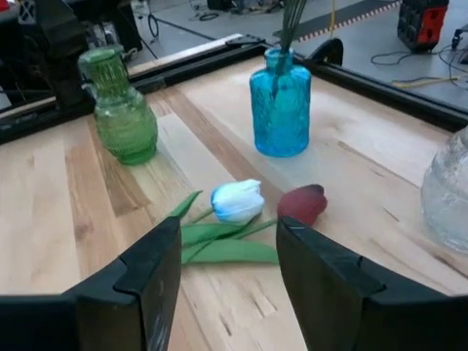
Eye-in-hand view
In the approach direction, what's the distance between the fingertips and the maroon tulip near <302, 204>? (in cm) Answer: 14.0 centimeters
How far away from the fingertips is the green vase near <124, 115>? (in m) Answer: 0.279 meters
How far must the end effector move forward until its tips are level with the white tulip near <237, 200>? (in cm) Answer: 14.9 centimeters
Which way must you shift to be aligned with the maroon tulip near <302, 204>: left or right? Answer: right
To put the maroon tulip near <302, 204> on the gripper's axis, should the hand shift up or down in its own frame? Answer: down
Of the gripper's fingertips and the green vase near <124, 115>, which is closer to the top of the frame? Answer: the green vase near <124, 115>
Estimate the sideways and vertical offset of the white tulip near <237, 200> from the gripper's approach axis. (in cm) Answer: 2.1 centimeters right / 5.7 centimeters down
